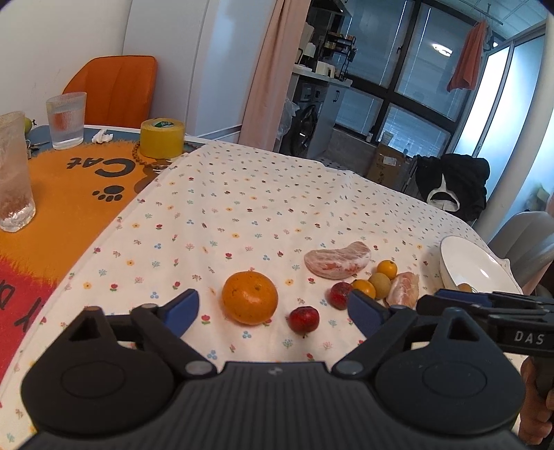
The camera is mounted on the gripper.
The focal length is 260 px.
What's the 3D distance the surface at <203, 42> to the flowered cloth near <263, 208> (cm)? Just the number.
73.1
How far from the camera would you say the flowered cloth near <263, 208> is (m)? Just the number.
0.333
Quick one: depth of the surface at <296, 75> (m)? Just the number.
1.339
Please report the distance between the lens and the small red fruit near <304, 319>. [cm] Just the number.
19.0
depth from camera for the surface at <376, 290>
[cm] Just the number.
24.4
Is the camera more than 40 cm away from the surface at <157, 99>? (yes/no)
yes
